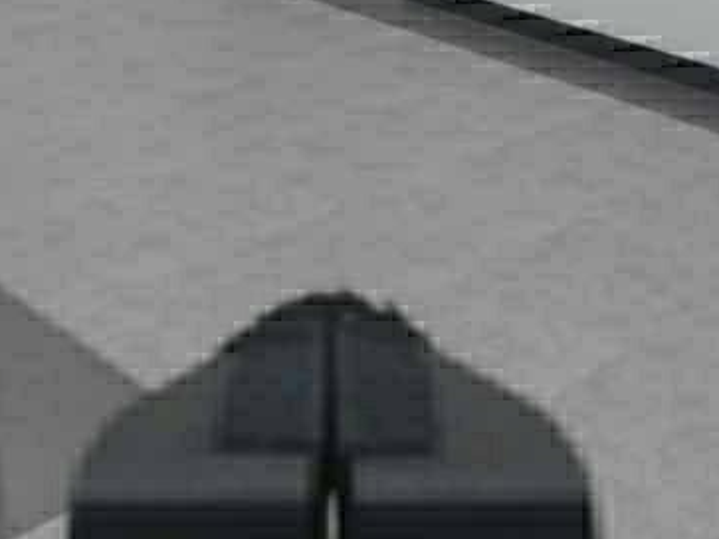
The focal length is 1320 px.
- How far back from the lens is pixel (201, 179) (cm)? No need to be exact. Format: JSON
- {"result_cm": 289}
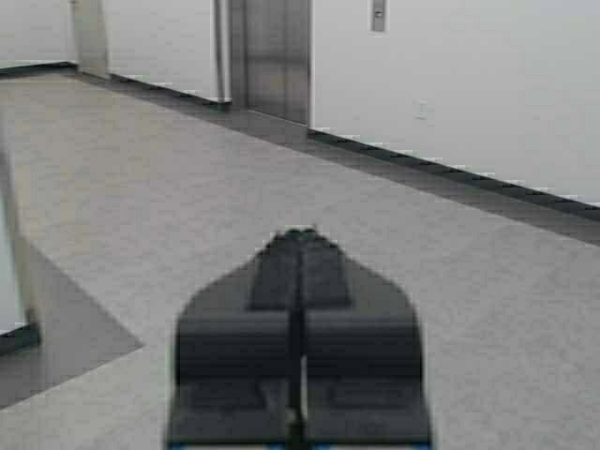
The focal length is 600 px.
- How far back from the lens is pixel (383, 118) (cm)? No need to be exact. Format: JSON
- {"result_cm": 383}
